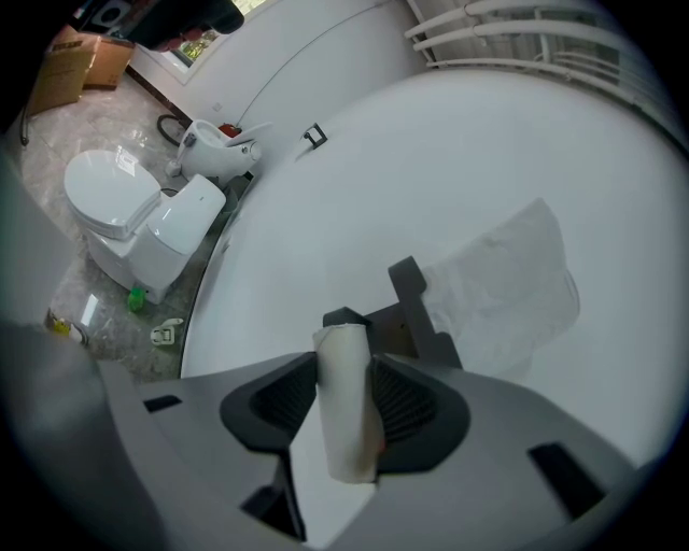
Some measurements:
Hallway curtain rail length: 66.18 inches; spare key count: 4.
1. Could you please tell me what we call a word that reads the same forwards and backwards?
A palindrome
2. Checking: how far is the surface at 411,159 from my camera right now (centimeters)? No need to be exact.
29 cm
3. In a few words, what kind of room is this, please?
A bathroom
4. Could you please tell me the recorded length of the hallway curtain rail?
The hallway curtain rail is recorded as 66.18 inches long.
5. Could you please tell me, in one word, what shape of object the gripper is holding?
Cylinder
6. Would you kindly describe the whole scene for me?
A gripper with dark pads is near a white wall, where a dark holder is mounted and a piece of thin white paper or tissue can be seen. To the left, there is a white toilet on a shiny grey floor, with cardboard boxes further back. White pipes run along the upper right.
